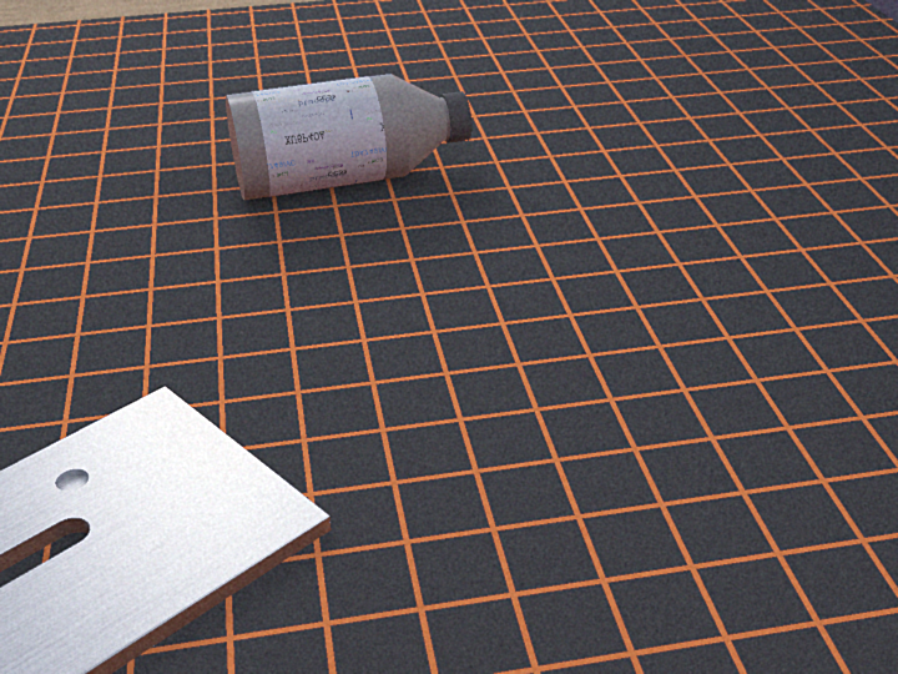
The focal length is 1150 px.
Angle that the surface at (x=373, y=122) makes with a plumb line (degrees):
31
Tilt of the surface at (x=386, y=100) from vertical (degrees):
55
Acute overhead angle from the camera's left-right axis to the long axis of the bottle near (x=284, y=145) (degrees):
16
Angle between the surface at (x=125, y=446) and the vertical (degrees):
90
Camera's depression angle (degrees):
35
